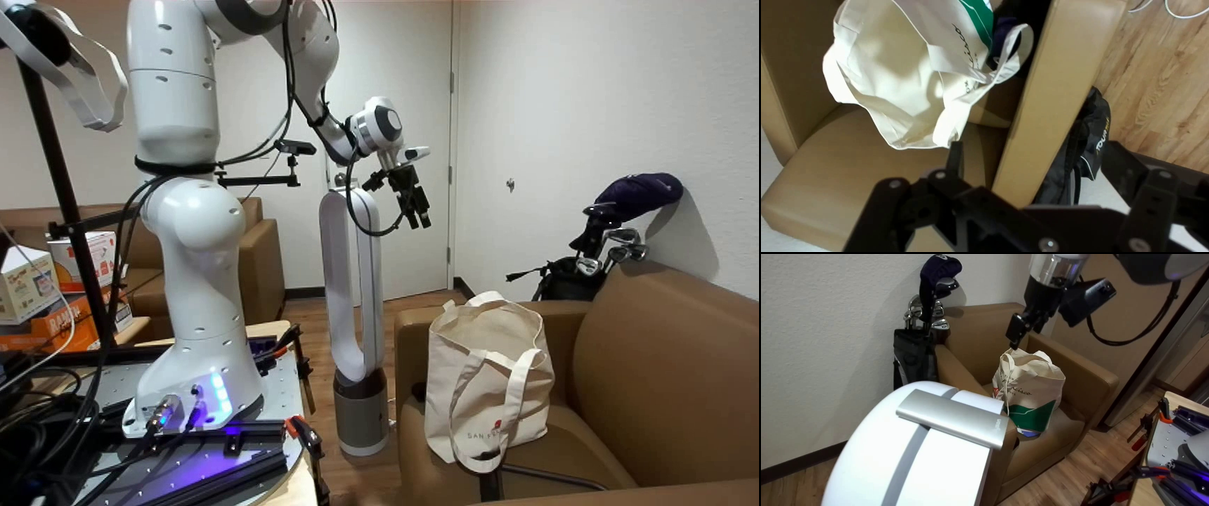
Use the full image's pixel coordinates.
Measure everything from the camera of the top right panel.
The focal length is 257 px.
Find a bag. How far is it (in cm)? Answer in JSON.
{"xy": [901, 70], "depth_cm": 54.4}
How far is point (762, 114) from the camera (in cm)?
67.0
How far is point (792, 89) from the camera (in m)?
0.65
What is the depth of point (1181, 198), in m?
0.11
